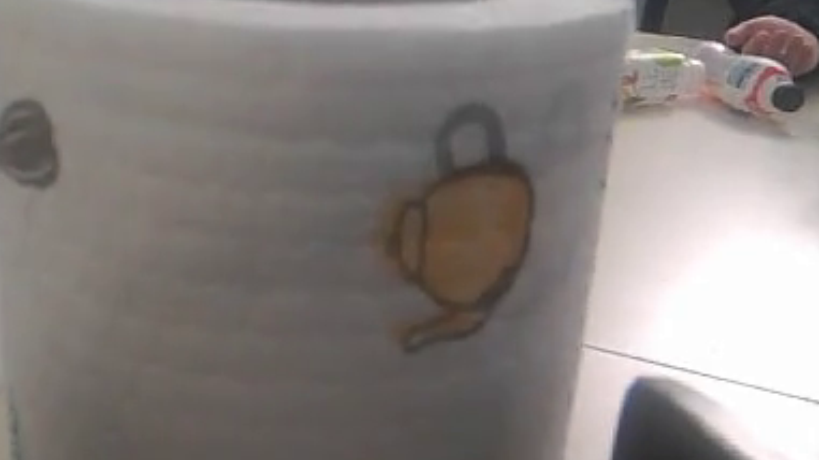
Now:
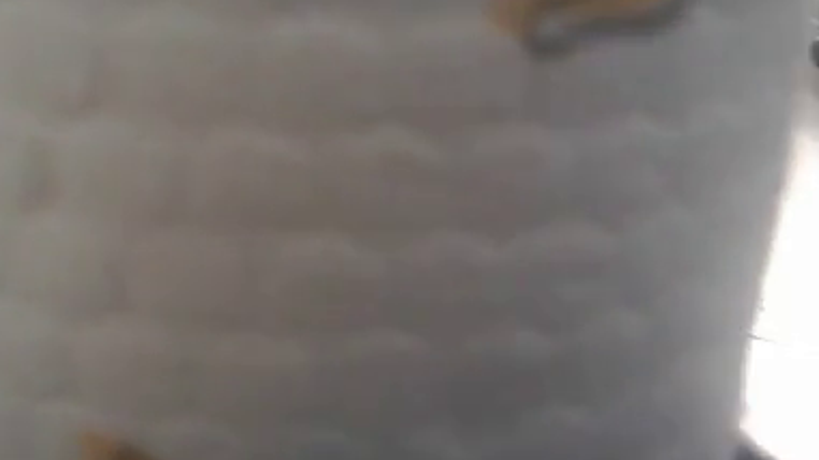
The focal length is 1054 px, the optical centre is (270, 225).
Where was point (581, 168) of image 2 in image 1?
[432, 398]
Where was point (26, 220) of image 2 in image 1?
[175, 425]
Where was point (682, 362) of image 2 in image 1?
out of view
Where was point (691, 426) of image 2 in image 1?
out of view
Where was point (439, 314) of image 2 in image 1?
out of view
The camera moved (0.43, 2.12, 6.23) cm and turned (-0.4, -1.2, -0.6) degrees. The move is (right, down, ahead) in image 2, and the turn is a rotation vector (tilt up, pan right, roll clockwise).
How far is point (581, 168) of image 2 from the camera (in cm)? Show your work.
Match in image 1: (432, 398)
Lens distortion: small
Without the rotation = (432, 398) rotated by (0.4, 1.2, 0.6) degrees = (453, 393)
Parallax in y = 393 - 168 = 225 px
Pixels from centre = 393 - 225 = 168 px
Depth = (focal length × move down - pixels from centre × move ahead) / parallax = (1054 × 2.12 - 168 × 6.23) / 225 = (2234.48 - 1046.64) / 225 = 1187.84 / 225 = 5.3 cm
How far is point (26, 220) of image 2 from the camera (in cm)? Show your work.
Match in image 1: (175, 425)
Lens distortion: small
Without the rotation = (175, 425) rotated by (0.4, 1.2, 0.6) degrees = (195, 416)
Parallax in y = 416 - 220 = 196 px
Pixels from centre = 416 - 225 = 191 px
Depth = (focal length × move down - pixels from centre × move ahead) / parallax = (1054 × 2.12 - 191 × 6.23) / 196 = (2234.48 - 1189.93) / 196 = 1044.55 / 196 = 5.3 cm
